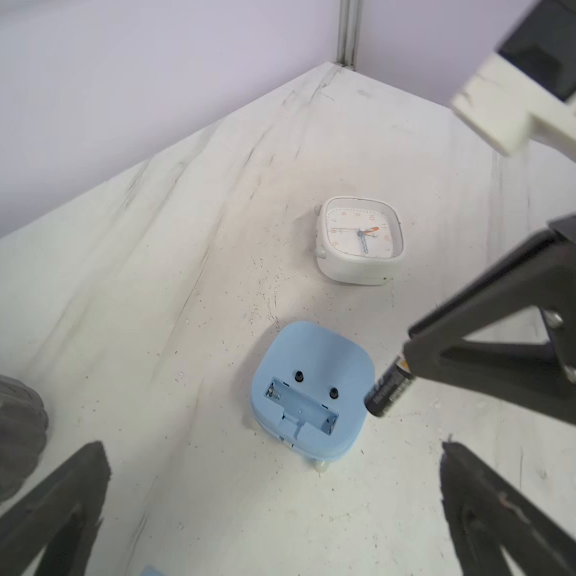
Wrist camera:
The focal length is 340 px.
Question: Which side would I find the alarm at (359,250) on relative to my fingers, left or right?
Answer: Right

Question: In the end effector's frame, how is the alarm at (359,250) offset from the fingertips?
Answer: 87 millimetres to the right, 52 millimetres down, 263 millimetres forward

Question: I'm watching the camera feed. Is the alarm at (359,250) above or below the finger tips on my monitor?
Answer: Above

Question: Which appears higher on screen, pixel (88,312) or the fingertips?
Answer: Pixel (88,312)

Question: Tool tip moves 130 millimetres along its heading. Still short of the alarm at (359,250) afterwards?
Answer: Yes

